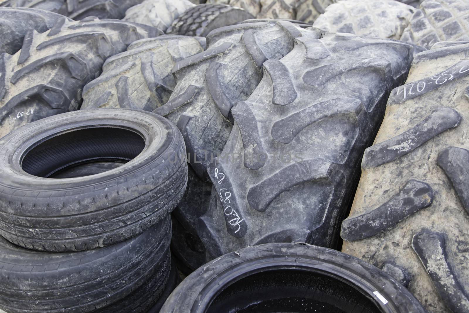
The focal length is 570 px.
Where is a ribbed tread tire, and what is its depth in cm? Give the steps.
Position in the image: (300, 143)
Edge pixels: (212, 257), (374, 39)
Apparent size = √((374 - 212)² + (257 - 39)²) = 272 px
Physical size ≈ 71.4 cm
Distance = focal length · physical size / apparent size = 570 · 71.4 / 272 = 149.6 cm
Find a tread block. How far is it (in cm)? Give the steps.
Position in the image: (411, 137)
Edge pixels: (361, 165), (457, 112)
Apparent size = √((457 - 361)² + (165 - 112)²) = 110 px
Physical size ≈ 26.0 cm
Distance = focal length · physical size / apparent size = 570 · 26.0 / 110 = 134.7 cm
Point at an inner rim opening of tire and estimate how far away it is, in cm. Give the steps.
Position in the image: (83, 152)
Edge pixels: (21, 164), (144, 140)
Apparent size = √((144 - 21)² + (164 - 140)²) = 125 px
Physical size ≈ 39.2 cm
Distance = focal length · physical size / apparent size = 570 · 39.2 / 125 = 178.8 cm
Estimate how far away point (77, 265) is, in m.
1.372
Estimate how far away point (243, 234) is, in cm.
148.3
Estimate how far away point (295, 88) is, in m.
1.547
